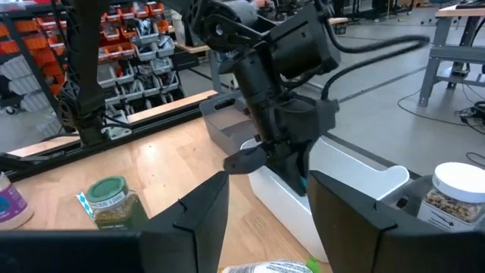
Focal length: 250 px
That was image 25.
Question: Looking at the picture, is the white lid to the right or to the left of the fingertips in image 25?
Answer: Right

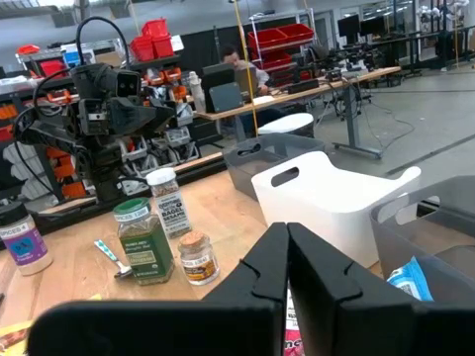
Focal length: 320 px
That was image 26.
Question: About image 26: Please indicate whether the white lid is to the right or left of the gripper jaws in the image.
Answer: Left

